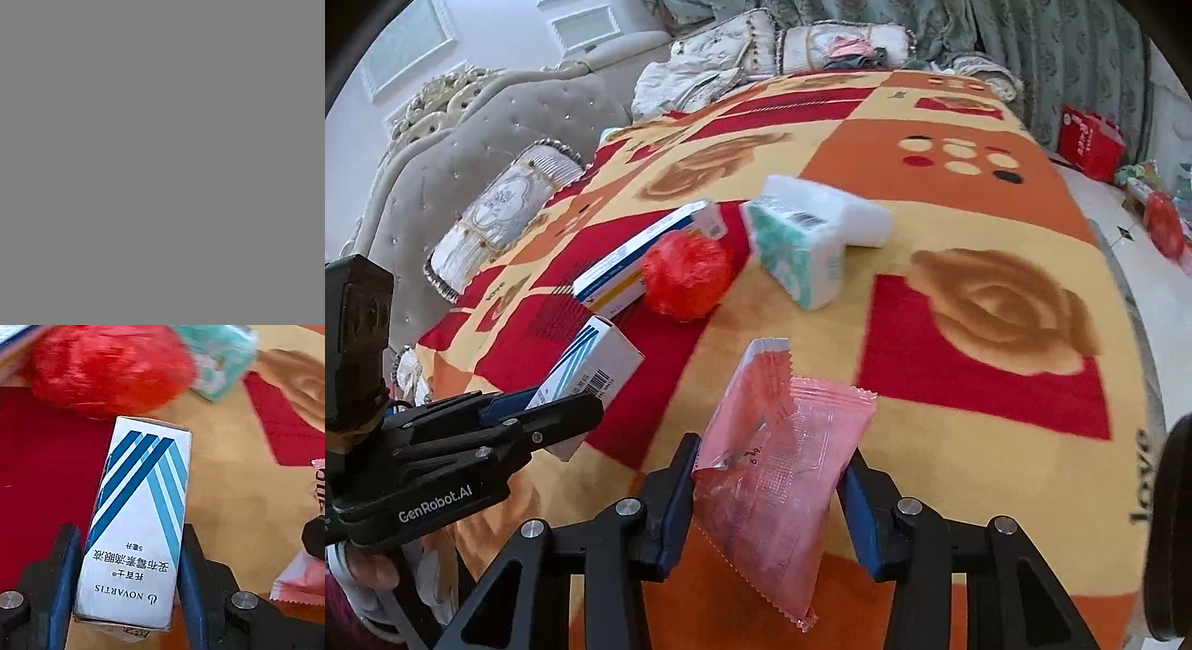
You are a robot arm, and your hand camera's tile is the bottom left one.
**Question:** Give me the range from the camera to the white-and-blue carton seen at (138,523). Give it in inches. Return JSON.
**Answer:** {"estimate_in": 4.2}

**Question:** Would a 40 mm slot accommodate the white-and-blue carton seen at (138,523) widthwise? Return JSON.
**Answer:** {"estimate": true}

